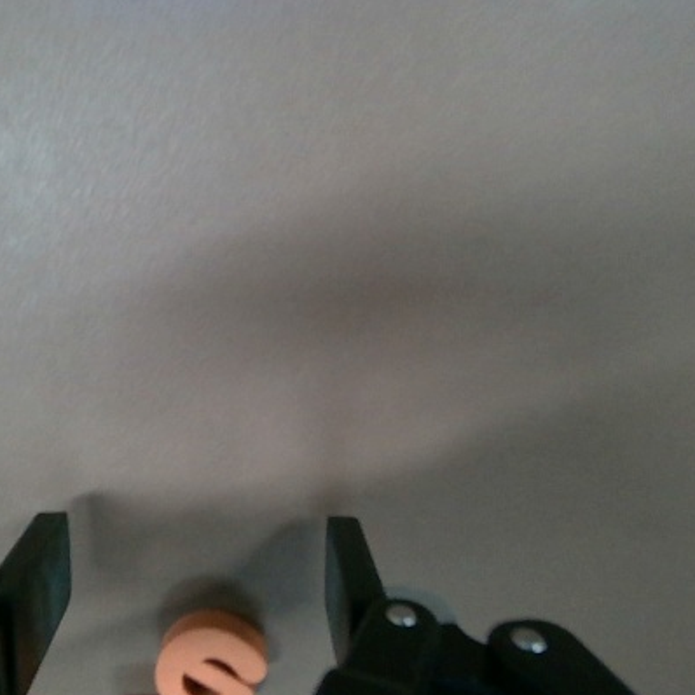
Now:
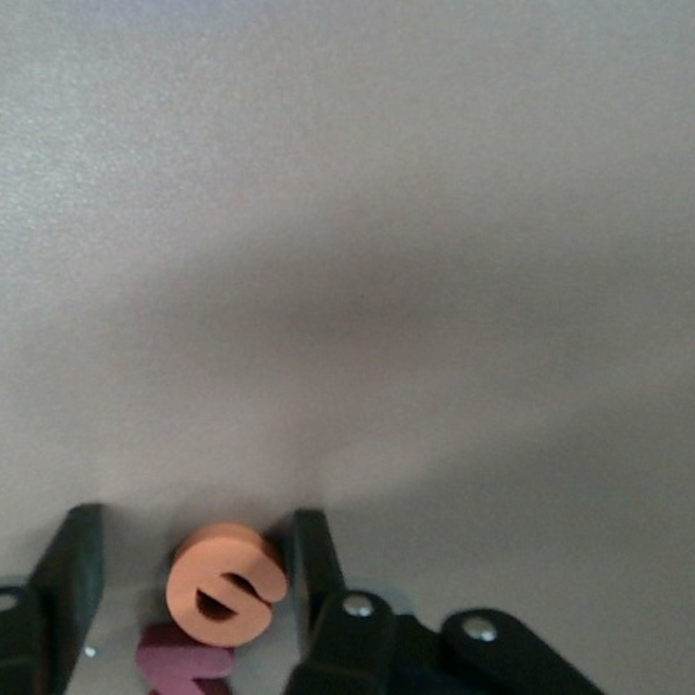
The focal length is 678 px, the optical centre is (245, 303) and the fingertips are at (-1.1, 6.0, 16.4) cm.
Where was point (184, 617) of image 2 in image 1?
out of view
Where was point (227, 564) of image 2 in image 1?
[209, 651]
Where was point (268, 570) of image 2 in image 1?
[246, 655]
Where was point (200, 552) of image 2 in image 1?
[184, 641]
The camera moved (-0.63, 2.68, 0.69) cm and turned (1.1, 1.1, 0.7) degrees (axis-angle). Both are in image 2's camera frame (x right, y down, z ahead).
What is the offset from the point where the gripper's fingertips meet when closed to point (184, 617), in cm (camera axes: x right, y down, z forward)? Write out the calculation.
Match in image 1: out of view, so can't triangulate
Depth ≈ 14.9 cm
Right of the camera = (x - centre x) × depth / focal length = (184 - 245) × 14.9 / 678 = -1.3 cm
Down from the camera = (y - centre y) × depth / focal length = (617 - 303) × 14.9 / 678 = 6.9 cm
From the fingertips = (right, down, depth) - fingertips = (-1.3, 6.9, 14.9) - (-1.1, 6.0, 16.4) = (-0.2, 0.9, -1.5) cm
If I closed now, would that point be between the fingertips? yes
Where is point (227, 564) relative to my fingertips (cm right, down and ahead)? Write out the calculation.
Match in image 1: (209, 651)
Lens distortion: small
With the camera's turn undone = (209, 651) rotated by (-1.1, -1.1, -0.7) degrees = (200, 669)
Shift in y = 669 - 564 = 105 px
Pixels from centre = 669 - 303 = 366 px
Depth = (focal length × move down - pixels from centre × move ahead) / shift = (678 × 2.68 - 366 × 0.69) / 105 = (1817.04 - 252.54) / 105 = 1564.5 / 105 = 14.9 cm
Right of the camera = (x - centre x) × depth / focal length = (227 - 245) × 14.9 / 678 = -0.4 cm
Down from the camera = (y - centre y) × depth / focal length = (564 - 303) × 14.9 / 678 = 5.7 cm
From the fingertips = (right, down, depth) - fingertips = (-0.4, 5.7, 14.9) - (-1.1, 6.0, 16.4) = (0.7, -0.3, -1.5) cm
If I closed now, would that point be between the fingertips? yes
